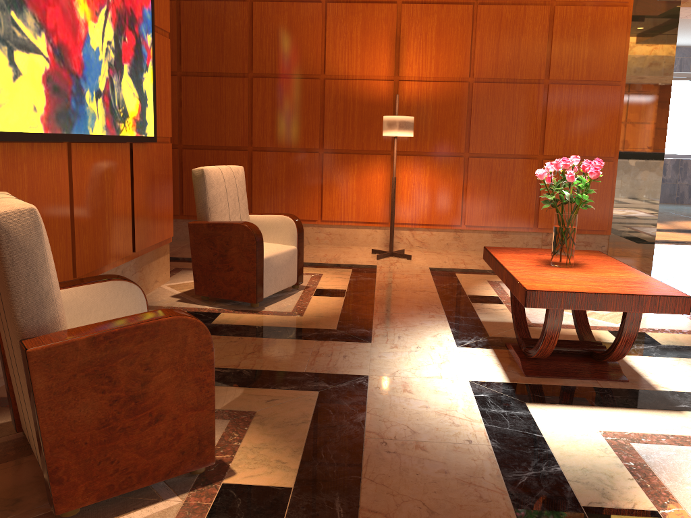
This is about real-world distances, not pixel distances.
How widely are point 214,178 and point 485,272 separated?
271cm

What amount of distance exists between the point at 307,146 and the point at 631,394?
453 centimetres

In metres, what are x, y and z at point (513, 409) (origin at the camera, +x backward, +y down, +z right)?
(-2.68, 0.78, 0.76)

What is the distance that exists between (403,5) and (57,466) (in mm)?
5752

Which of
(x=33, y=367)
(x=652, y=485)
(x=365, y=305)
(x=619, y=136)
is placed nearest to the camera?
(x=33, y=367)

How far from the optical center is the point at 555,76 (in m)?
6.36

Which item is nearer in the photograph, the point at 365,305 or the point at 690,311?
the point at 690,311

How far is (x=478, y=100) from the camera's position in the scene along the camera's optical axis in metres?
6.45

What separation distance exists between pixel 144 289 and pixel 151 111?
4.23 ft

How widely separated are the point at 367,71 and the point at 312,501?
526cm

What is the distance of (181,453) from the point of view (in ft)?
6.54

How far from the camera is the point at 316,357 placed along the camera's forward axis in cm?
327

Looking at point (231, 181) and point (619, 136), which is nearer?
point (231, 181)

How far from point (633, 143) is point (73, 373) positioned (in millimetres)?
6267

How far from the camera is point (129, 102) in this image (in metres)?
3.82

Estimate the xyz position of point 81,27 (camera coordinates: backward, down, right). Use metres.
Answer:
(-3.18, -1.10, -1.40)

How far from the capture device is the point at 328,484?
6.74ft

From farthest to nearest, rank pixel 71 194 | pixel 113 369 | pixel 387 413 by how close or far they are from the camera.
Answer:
pixel 71 194, pixel 387 413, pixel 113 369

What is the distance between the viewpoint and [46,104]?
2.88 meters

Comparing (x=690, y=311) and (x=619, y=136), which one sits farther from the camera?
(x=619, y=136)

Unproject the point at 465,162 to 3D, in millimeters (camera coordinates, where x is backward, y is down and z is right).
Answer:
(-6580, -795, 1318)

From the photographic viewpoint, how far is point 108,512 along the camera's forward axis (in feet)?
6.13

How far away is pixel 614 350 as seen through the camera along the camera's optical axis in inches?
116
